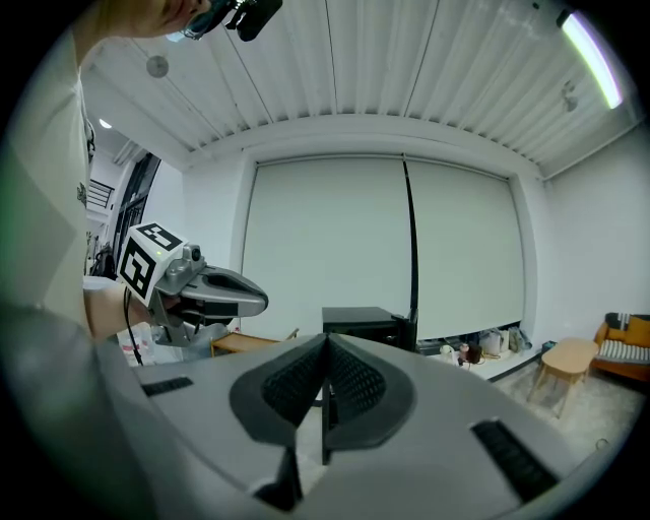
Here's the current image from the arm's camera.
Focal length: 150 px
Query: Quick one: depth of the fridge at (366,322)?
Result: Around 65 cm
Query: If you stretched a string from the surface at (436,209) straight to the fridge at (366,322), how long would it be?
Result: Around 146 cm
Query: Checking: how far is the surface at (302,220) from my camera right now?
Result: Around 151 cm
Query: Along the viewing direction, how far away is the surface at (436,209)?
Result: Around 139 cm
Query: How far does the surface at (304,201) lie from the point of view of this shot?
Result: Around 153 cm
